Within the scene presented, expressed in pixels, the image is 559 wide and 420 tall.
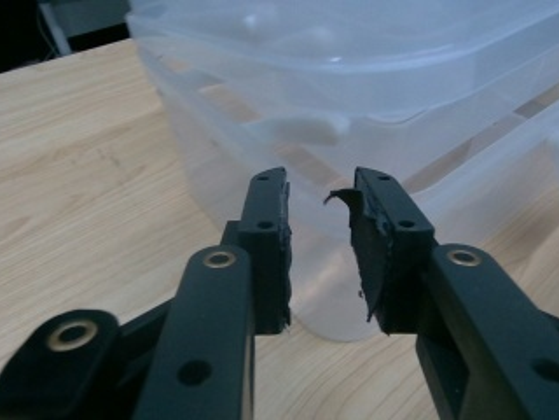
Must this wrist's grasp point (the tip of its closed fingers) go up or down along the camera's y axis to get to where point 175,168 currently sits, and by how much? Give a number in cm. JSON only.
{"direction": "up", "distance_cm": 3.3}

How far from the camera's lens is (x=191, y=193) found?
268mm

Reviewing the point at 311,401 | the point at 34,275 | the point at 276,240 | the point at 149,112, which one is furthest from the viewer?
the point at 149,112

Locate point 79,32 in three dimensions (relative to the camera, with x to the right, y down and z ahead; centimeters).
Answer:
(-76.6, -68.1, 147.8)

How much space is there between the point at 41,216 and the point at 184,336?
25.2 cm

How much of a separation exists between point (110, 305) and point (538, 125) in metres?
0.23

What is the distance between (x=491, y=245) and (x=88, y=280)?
24.6cm

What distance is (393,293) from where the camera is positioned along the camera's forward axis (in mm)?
85

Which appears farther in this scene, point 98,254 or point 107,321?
point 98,254

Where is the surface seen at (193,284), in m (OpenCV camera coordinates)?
(-0.016, 0.013, 0.070)

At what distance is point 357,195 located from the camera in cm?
10.8

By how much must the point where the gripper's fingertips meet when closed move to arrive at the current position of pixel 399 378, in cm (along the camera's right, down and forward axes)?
(4.4, 8.0, 7.0)

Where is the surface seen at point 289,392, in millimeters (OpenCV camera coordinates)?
(5, 87, 179)

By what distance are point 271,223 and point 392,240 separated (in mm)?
27

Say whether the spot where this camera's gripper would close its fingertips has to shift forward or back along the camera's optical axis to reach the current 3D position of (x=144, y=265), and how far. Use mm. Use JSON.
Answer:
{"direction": "forward", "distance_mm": 120}

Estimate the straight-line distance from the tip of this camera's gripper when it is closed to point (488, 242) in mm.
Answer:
172

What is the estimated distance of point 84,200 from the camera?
0.27m

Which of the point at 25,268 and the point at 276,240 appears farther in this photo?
the point at 25,268

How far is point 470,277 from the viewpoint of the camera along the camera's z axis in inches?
2.70

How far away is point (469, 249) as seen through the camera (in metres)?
0.08

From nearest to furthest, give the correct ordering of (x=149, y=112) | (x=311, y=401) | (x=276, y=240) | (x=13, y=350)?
(x=276, y=240), (x=311, y=401), (x=13, y=350), (x=149, y=112)

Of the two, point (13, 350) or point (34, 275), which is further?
point (34, 275)

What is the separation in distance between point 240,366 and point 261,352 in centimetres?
14.8

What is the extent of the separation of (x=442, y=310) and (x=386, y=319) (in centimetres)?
2.1

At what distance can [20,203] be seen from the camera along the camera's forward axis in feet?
0.89

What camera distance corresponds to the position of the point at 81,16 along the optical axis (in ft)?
4.75

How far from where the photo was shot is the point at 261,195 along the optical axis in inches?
3.89
